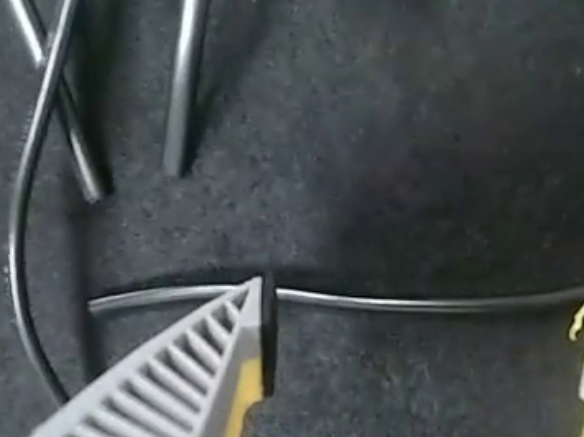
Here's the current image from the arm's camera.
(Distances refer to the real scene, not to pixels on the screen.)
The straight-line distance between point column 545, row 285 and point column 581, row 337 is 1 centimetre.
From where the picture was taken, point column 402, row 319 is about 14 centimetres away.
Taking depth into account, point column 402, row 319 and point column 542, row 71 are 5 centimetres apart.
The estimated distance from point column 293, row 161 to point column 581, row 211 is 5 centimetres.
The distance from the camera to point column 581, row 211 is 13 centimetres.
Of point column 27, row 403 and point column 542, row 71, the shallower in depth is point column 542, row 71.
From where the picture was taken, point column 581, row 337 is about 13 centimetres away.
